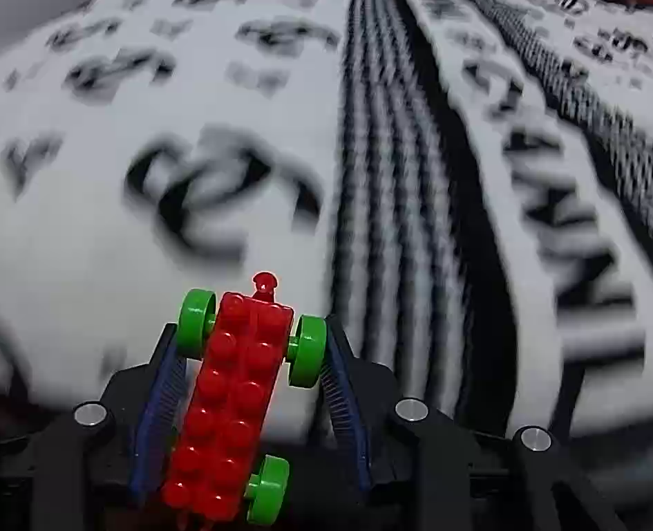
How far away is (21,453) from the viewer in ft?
0.20

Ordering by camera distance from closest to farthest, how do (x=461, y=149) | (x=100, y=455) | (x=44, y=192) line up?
(x=100, y=455) < (x=44, y=192) < (x=461, y=149)

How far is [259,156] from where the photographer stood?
25.9 cm

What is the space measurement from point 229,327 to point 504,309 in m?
0.16

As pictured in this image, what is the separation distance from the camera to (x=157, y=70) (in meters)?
0.33

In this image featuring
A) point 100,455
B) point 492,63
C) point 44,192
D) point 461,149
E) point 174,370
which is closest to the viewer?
point 100,455

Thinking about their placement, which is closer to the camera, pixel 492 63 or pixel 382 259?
pixel 382 259

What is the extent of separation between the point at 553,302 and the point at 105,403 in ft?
0.74

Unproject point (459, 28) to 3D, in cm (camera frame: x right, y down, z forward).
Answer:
(20.0, -32.0, 50.9)

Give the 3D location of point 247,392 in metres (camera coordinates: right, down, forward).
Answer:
(-0.018, 0.031, 0.098)

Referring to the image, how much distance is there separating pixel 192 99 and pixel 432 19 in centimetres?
40.3

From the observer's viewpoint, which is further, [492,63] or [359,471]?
[492,63]

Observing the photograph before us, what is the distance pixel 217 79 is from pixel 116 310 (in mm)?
226

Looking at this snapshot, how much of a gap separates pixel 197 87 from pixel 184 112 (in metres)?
0.04

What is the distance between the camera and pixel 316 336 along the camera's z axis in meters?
0.11

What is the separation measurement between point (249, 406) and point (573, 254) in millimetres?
233

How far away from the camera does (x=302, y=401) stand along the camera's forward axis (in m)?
0.20

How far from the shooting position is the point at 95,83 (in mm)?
314

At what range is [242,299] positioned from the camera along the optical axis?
105 millimetres

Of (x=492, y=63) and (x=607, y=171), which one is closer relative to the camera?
(x=607, y=171)

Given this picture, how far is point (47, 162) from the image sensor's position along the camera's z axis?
235 millimetres

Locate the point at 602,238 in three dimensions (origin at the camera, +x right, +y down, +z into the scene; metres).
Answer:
(0.194, -0.013, 0.252)

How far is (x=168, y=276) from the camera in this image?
207mm
